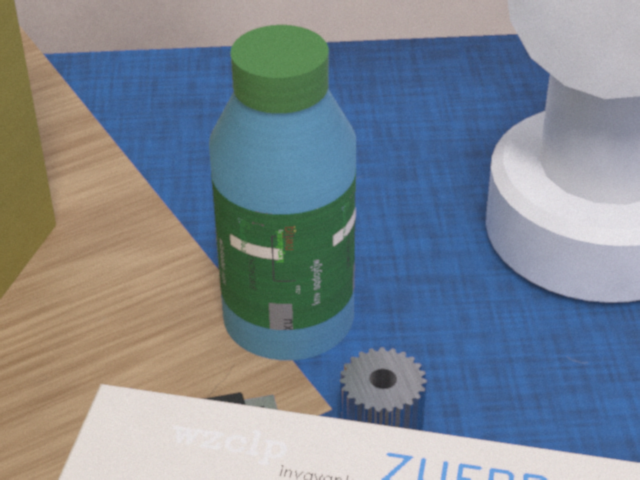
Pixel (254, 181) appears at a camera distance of 40.0 cm.
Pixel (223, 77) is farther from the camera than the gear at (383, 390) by 17.4 cm.
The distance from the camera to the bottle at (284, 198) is 40.2 cm.
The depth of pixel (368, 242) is 49.7 cm.
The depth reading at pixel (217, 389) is 44.0 cm.
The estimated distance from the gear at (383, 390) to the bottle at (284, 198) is 6.9 cm.
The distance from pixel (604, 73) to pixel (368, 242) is 12.4 cm.
